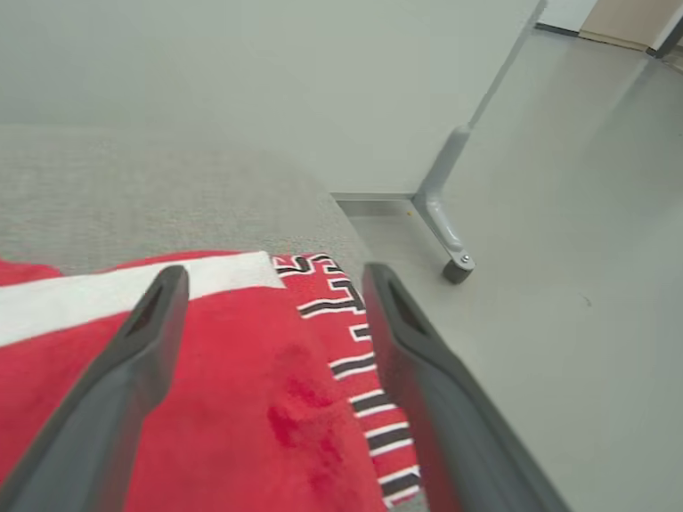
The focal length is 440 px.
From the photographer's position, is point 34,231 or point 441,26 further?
point 441,26

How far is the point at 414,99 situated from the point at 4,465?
2.588 feet

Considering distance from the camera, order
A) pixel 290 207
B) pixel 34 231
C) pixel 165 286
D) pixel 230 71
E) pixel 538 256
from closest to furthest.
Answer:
pixel 165 286 → pixel 34 231 → pixel 290 207 → pixel 230 71 → pixel 538 256

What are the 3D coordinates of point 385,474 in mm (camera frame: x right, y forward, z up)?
(18, 190, -90)

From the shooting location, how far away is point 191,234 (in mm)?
270

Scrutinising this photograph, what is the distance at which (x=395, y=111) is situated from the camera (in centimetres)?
78.5

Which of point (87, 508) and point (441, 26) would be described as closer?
point (87, 508)

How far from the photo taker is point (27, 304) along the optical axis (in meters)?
0.12

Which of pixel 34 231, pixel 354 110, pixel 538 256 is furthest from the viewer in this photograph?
pixel 538 256

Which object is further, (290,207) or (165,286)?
(290,207)

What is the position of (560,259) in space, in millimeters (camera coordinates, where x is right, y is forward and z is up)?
(554, 1239, -8)

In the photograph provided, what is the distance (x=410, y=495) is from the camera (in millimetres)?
195

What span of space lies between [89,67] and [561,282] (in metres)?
1.12

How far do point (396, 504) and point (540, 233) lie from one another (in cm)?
123.1

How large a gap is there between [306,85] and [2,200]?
1.718ft

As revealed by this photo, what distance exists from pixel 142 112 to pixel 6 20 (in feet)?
0.65

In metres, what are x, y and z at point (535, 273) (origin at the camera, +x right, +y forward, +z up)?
(0.465, 1.167, -0.042)

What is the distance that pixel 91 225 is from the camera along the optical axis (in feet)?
0.79

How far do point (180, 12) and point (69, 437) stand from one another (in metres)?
0.60

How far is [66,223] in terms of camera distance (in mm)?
235

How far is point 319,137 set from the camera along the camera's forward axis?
0.76 m

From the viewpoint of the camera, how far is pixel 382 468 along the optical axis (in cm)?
19.1

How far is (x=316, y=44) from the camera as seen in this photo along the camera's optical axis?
633 millimetres
